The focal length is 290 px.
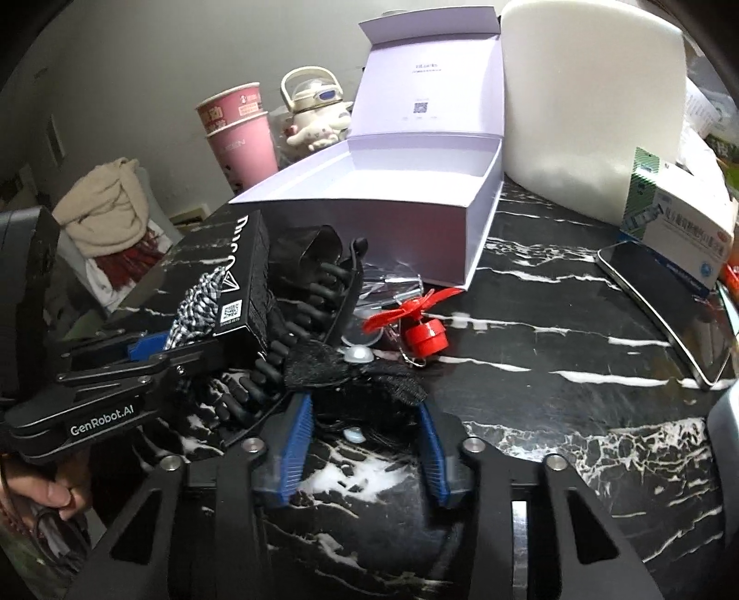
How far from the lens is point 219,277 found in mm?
159

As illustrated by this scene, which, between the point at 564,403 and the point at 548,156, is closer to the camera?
the point at 564,403

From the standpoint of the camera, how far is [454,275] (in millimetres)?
174

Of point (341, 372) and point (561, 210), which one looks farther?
point (561, 210)

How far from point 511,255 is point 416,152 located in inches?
8.64

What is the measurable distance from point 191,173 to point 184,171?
4.4cm

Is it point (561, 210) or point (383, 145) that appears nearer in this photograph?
point (561, 210)

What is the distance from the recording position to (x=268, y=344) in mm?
133

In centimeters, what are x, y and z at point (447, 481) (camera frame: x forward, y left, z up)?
(6.6, -2.3, -4.6)

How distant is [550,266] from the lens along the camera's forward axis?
0.177m

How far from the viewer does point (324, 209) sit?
188 millimetres

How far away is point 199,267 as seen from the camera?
286mm

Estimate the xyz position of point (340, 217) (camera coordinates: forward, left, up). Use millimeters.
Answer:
(187, 16, 67)

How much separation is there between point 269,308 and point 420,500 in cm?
12.3

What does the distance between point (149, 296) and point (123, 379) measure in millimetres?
240

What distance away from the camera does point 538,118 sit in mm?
211

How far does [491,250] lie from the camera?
0.202 meters

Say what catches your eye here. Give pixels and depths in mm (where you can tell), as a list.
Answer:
- dark phone [670, 305]
- red propeller toy [416, 323]: 141 mm
- medicine carton [688, 226]
- white foam block [587, 106]
- open lilac box [384, 217]: 170 mm
